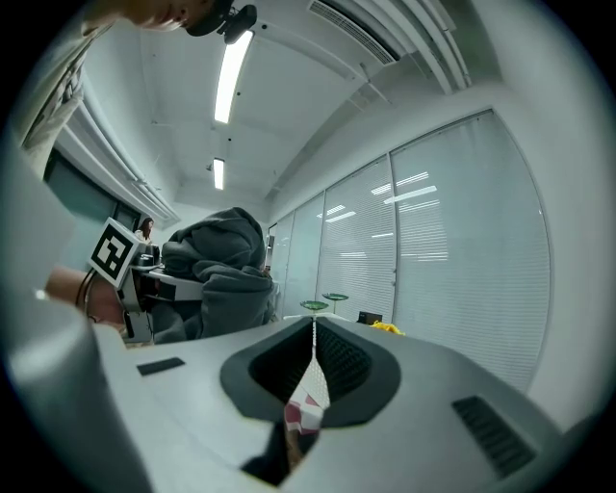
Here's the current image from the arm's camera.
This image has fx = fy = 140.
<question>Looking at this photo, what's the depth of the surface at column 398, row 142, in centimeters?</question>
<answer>114.3cm</answer>
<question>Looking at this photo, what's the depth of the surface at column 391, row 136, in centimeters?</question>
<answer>122.1cm</answer>
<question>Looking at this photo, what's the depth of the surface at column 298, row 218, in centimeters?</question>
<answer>277.9cm</answer>
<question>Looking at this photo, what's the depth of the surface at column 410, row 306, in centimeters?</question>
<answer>90.7cm</answer>
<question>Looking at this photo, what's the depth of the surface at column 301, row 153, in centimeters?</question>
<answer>277.9cm</answer>
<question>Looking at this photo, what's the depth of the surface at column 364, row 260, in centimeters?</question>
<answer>135.0cm</answer>
